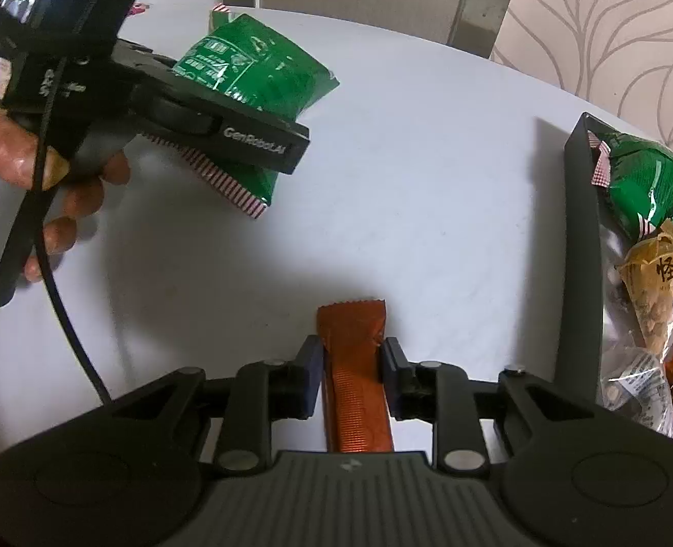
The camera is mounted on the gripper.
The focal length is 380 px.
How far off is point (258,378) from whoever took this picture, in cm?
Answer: about 8.7 cm
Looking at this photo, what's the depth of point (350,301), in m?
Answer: about 0.173 m
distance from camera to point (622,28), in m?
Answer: about 0.327 m
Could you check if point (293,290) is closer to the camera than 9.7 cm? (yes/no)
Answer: no
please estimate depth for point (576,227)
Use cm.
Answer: about 20.8 cm
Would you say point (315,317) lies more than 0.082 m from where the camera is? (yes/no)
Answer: yes
